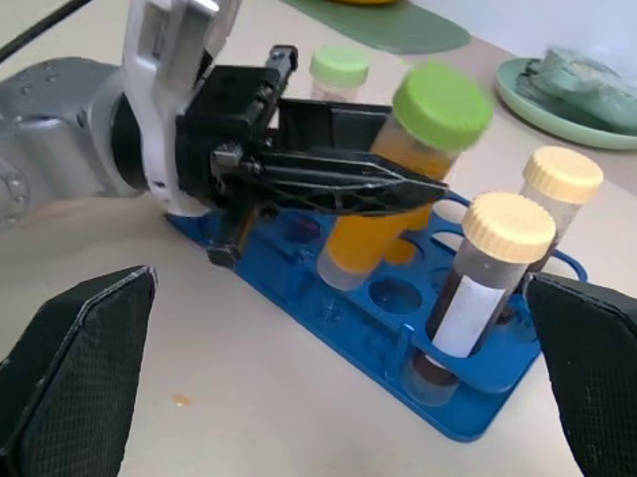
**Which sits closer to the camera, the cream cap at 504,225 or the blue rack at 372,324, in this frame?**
cream cap

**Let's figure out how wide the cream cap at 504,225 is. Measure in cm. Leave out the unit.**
3.2

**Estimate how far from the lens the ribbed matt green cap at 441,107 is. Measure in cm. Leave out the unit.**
19.8

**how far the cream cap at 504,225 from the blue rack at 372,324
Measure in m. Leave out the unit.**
0.096

